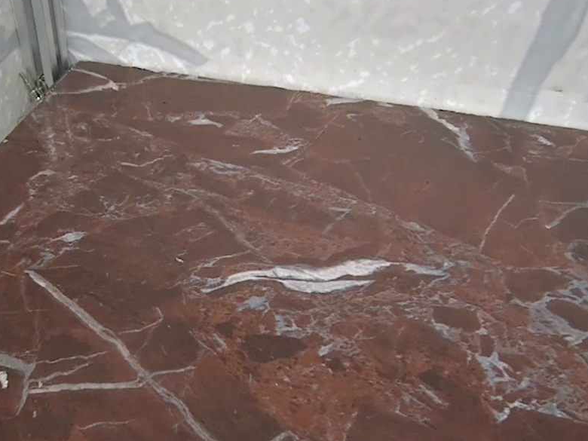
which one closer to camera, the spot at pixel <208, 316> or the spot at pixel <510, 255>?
spot at pixel <208, 316>
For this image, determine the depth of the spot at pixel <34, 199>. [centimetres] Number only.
28.2
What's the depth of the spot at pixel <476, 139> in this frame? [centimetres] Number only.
39.6
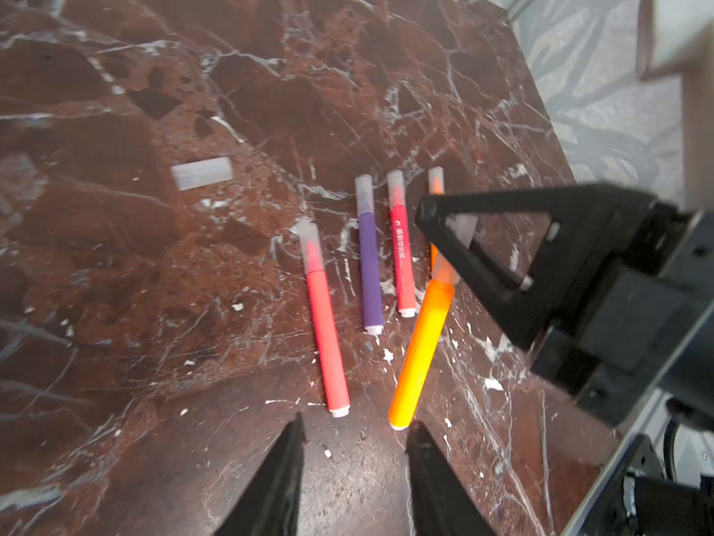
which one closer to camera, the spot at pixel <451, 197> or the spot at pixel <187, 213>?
spot at pixel <451, 197>
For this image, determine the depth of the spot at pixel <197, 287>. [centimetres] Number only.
19.7
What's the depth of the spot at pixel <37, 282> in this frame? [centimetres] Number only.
15.9
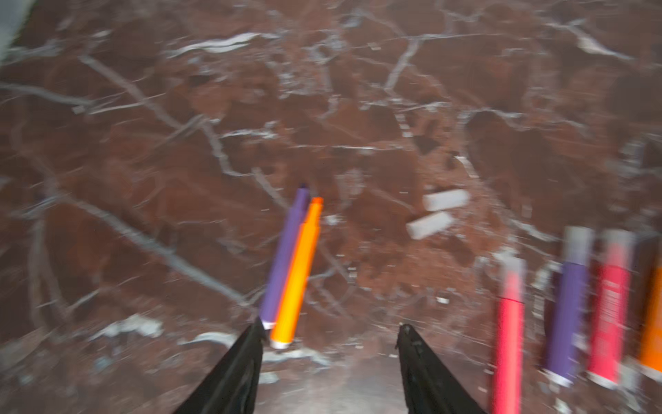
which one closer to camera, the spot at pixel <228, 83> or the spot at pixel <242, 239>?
spot at pixel <242, 239>
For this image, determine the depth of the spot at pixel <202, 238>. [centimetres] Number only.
21.6
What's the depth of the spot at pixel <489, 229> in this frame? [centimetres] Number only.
23.4
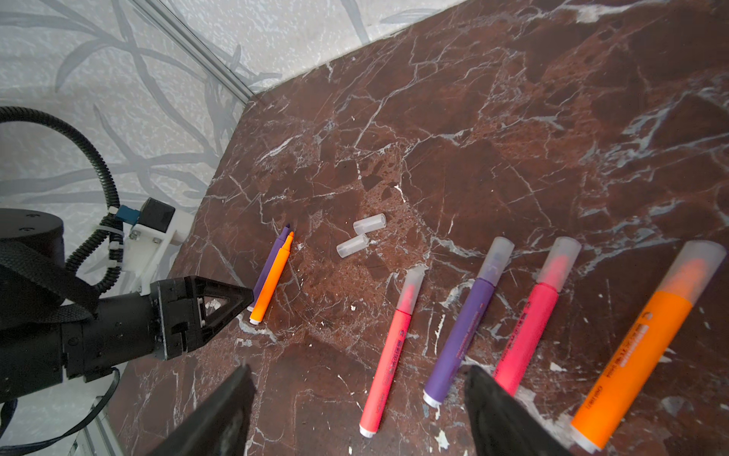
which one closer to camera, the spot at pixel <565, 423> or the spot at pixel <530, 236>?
spot at pixel <565, 423>
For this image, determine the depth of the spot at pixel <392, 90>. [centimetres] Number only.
37.4
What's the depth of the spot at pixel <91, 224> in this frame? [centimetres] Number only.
50.2
